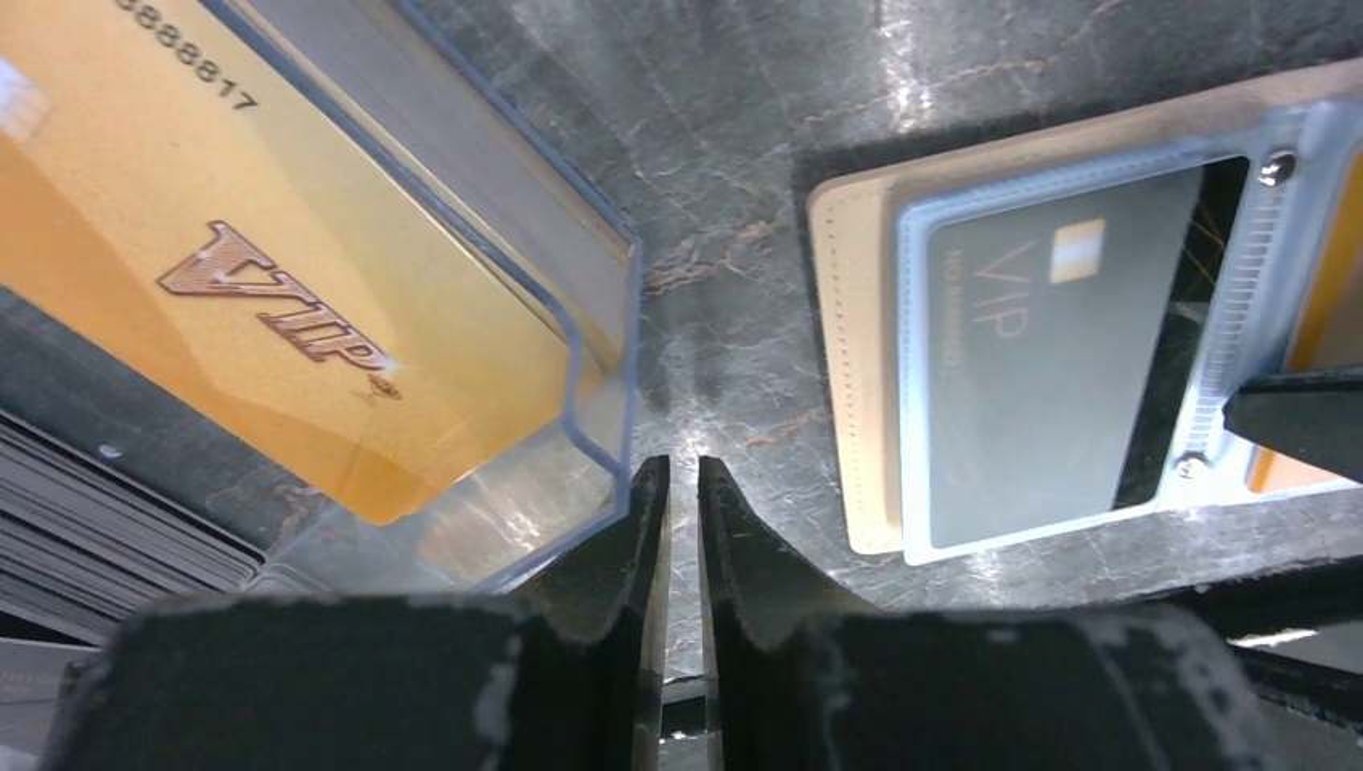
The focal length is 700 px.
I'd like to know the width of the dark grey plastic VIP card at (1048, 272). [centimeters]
4.6 centimeters
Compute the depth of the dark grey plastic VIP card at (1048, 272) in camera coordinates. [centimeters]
12.6 centimeters
